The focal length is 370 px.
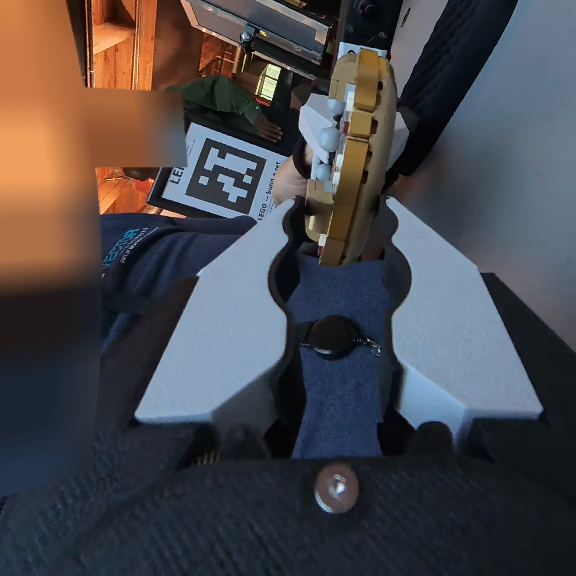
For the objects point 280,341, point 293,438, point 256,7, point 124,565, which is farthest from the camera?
point 256,7

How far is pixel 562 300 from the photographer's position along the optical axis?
0.413 feet

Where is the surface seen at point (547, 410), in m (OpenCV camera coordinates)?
(0.045, 0.021, 0.062)

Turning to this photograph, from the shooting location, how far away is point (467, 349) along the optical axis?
0.238 feet

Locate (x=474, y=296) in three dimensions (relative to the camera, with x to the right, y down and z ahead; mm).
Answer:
(44, 2, 83)

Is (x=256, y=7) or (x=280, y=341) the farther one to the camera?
(x=256, y=7)

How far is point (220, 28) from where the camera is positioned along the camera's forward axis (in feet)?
2.455

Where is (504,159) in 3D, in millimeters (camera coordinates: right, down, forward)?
(119, -70, 181)

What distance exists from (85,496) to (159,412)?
0.044 feet

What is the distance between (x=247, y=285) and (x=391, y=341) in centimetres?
3.8

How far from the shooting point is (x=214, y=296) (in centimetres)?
9.2

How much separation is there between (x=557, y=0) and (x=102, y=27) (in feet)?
18.700

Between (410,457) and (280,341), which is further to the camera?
(280,341)

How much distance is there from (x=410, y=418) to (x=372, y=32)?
285 mm

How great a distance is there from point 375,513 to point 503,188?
180 mm

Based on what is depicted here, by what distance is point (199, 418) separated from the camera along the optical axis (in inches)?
2.75

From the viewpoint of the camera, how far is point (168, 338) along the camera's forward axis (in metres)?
0.084

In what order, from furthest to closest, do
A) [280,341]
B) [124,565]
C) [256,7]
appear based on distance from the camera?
[256,7] > [280,341] > [124,565]

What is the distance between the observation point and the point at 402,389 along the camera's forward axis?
0.239 feet

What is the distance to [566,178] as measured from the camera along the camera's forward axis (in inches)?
5.30

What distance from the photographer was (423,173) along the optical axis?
0.962 feet

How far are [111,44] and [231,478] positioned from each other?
5500mm
